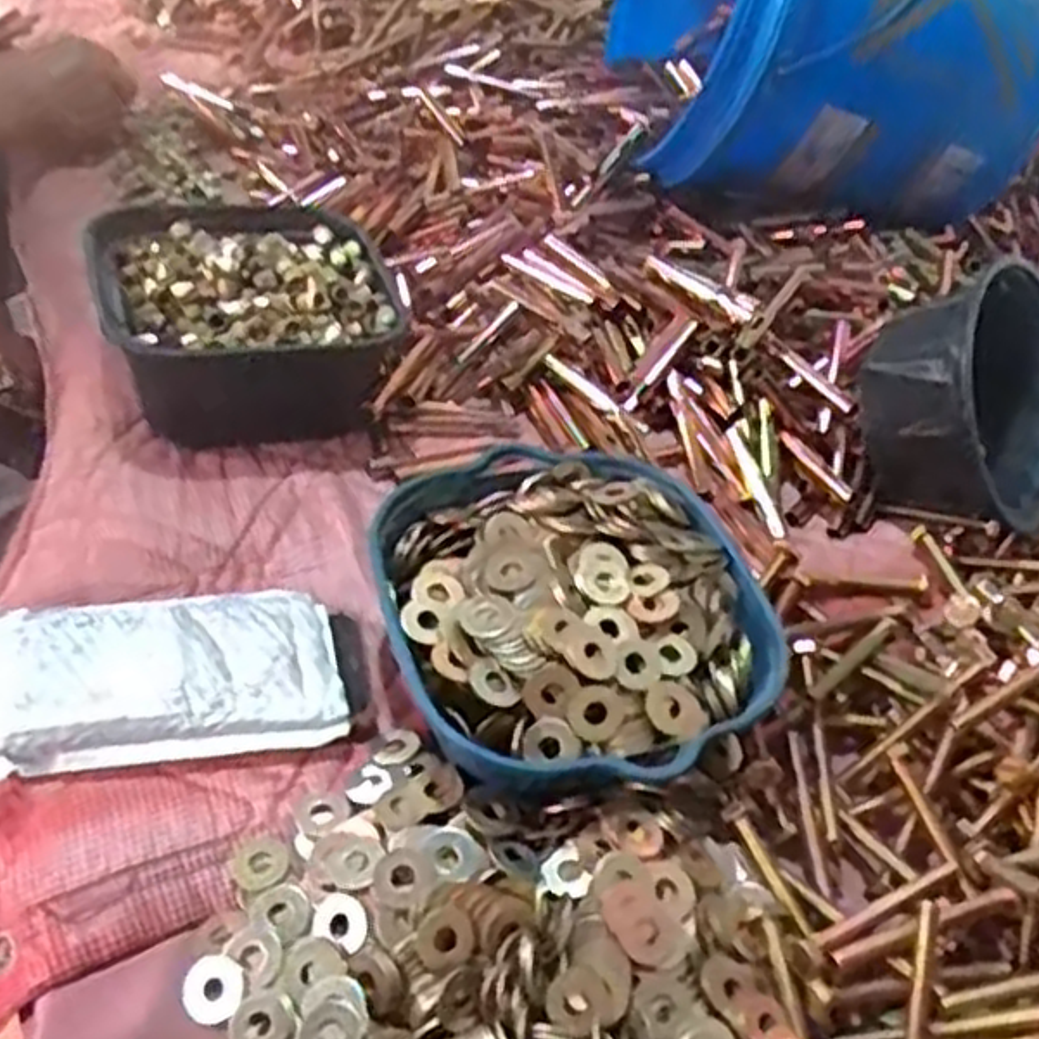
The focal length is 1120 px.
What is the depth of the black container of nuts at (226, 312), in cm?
69.5
